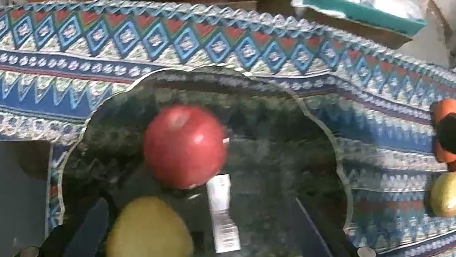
Quick check: width of the smooth red apple seen at [185, 143] (meters)? Roughly is fine. Leave out the unit.
0.07
From the camera's point of view, which is nearer: the smooth red apple seen at [185, 143] or the patterned cloth?
smooth red apple
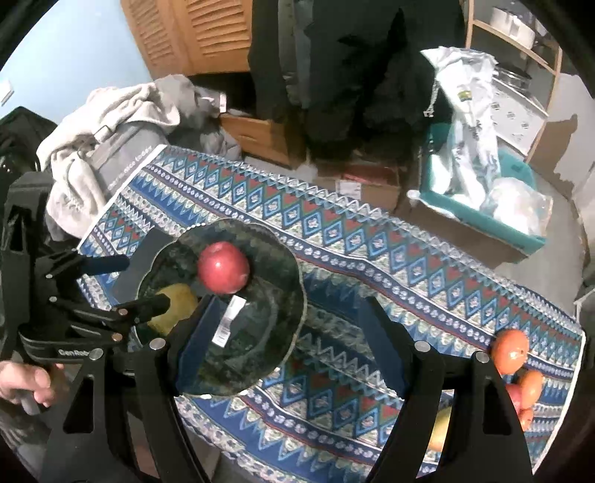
Quick check: width of the red apple seen at [224, 269] (meters)? Roughly is fine. Leave out the unit.
0.07
